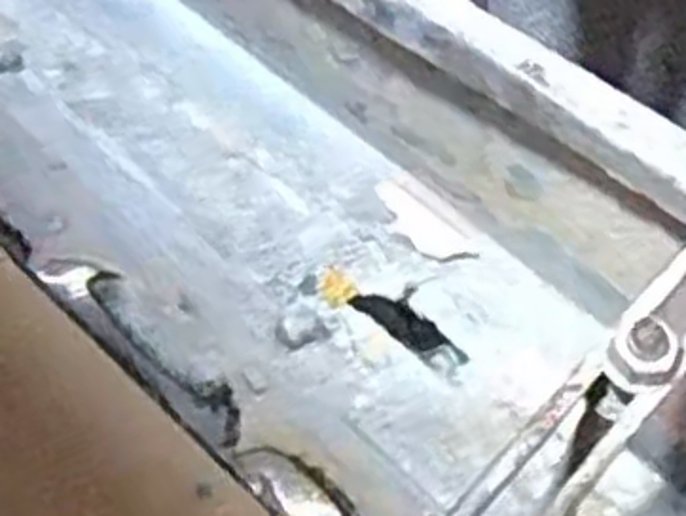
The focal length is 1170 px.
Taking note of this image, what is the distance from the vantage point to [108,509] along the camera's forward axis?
20.35 inches

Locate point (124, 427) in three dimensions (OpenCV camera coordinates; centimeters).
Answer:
(-9.6, 7.4, 53.6)

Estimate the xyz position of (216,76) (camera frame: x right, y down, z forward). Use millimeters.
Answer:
(-70, -101, 647)

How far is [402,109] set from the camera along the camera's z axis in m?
0.565

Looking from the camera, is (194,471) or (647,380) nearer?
(647,380)

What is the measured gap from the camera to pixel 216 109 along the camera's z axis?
636mm

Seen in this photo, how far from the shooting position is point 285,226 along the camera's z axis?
1.955ft

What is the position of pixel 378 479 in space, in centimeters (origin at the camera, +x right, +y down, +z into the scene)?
(1.6, 9.5, 52.3)

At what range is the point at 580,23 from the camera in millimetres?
604

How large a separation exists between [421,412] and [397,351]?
0.112 feet

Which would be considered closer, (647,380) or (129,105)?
(647,380)

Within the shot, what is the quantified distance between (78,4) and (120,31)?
0.034 meters

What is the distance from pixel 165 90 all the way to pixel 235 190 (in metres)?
0.080

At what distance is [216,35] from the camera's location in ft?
2.140

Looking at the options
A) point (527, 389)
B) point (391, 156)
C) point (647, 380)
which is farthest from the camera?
point (391, 156)

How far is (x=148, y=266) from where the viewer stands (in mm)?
579

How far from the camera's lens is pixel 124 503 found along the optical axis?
51.8 centimetres

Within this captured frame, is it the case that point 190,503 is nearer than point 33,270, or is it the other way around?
point 190,503

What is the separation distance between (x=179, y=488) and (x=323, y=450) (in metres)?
0.063

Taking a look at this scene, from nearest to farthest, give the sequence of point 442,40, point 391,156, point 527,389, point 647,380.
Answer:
point 647,380
point 442,40
point 527,389
point 391,156

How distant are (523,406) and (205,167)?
207 mm

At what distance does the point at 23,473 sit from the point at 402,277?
0.193 meters

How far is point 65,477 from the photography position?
52.5cm
